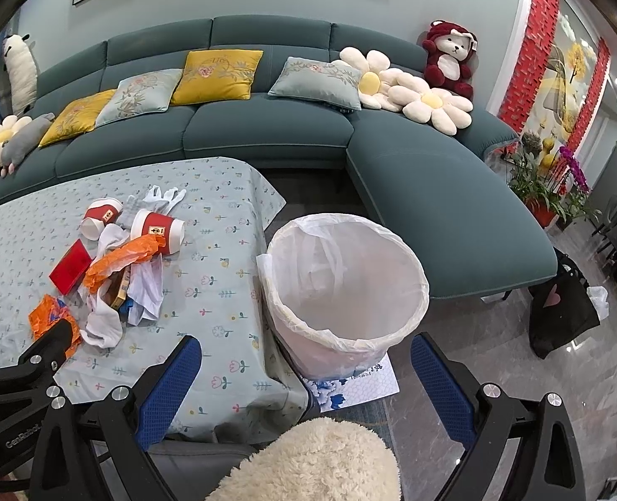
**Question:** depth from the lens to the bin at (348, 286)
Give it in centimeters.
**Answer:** About 53.6 centimeters.

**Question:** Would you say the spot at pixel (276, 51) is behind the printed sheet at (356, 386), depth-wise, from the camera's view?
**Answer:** Yes.

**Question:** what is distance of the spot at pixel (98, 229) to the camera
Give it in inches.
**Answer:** About 14.2 inches.

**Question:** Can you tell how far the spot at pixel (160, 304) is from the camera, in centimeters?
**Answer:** About 29.9 centimeters.

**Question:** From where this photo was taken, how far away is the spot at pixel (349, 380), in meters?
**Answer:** About 0.493 meters.

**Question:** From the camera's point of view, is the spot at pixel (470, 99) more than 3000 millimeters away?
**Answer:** No.

